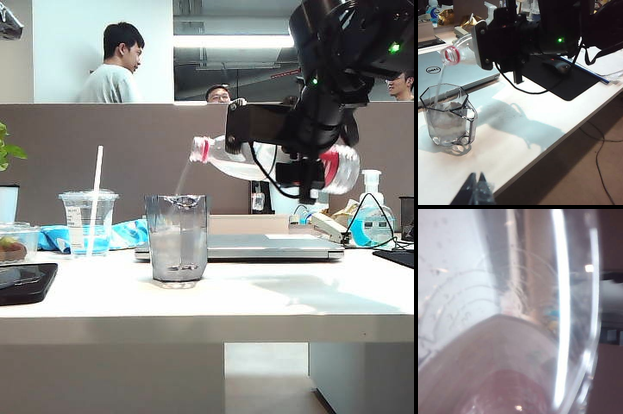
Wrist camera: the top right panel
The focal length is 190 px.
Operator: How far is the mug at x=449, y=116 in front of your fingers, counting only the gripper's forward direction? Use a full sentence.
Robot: The approach-axis offset between the TCP and the mug at x=449, y=116 is 202 mm.
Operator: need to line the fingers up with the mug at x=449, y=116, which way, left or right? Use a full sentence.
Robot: For alignment with the mug at x=449, y=116, the direction of travel is left.
